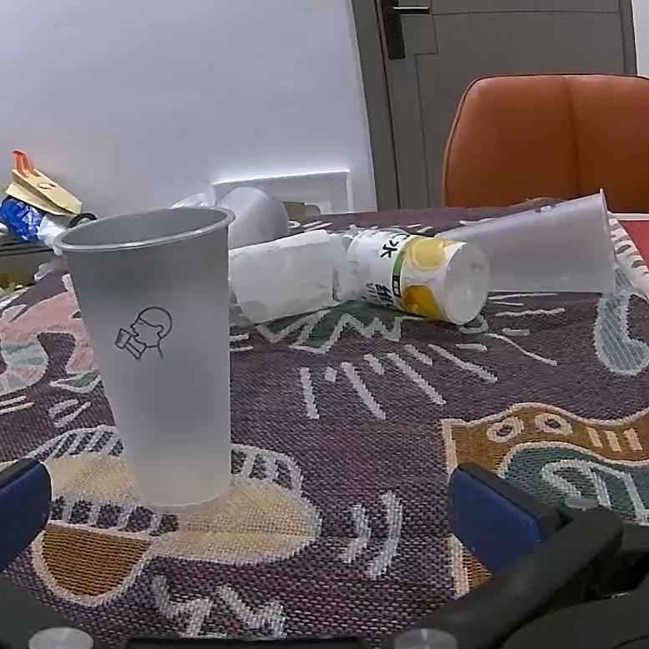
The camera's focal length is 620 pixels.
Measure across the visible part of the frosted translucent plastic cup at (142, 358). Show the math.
Real size ≈ 15.0 cm
Opposite edges: (142, 501), (143, 212)
Apparent size = √((143 − 142)² + (501 − 212)²) = 289 px
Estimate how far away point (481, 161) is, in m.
0.857
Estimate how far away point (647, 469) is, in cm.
25.9
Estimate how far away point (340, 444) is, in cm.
34.0
